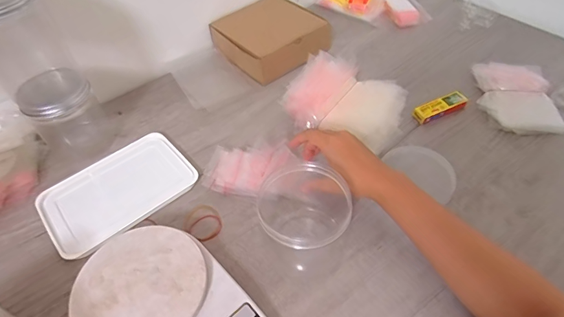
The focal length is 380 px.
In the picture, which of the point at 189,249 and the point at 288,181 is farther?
the point at 288,181

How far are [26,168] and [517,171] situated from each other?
2.245 ft

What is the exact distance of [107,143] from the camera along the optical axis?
579 mm

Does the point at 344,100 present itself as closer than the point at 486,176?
No

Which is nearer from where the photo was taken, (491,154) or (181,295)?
(181,295)

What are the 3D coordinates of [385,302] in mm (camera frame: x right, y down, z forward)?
(113, 156, 407)

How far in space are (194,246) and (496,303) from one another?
30.6 cm

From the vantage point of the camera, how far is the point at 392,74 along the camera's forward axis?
67.4 cm

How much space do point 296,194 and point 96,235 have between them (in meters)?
0.260

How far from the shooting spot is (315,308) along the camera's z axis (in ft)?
1.324

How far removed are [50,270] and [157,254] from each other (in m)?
0.143

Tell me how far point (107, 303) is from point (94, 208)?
0.165m

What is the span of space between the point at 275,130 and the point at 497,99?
13.97 inches

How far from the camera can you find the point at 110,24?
61.2 centimetres

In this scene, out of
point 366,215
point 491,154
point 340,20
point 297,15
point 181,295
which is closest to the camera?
point 181,295

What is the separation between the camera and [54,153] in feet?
1.827

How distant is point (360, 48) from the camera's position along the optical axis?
0.717 metres

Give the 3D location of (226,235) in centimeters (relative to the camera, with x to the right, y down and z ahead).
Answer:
(-6.9, 9.5, 46.4)

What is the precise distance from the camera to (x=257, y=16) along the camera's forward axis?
0.702 metres

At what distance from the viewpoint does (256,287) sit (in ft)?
1.378

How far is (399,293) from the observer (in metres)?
0.412

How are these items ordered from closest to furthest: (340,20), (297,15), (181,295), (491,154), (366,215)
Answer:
(181,295), (366,215), (491,154), (297,15), (340,20)

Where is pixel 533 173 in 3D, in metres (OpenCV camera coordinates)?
(0.347, 0.020, 0.519)
